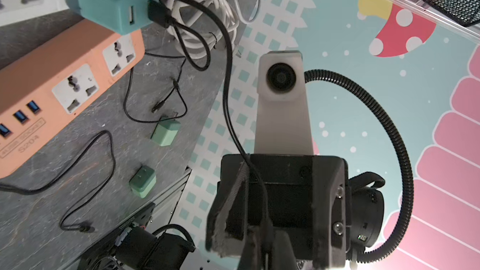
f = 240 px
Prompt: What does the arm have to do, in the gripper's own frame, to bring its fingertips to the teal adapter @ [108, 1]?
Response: Left 101 mm, up 78 mm, forward 105 mm

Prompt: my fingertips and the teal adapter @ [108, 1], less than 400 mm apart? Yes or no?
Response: Yes

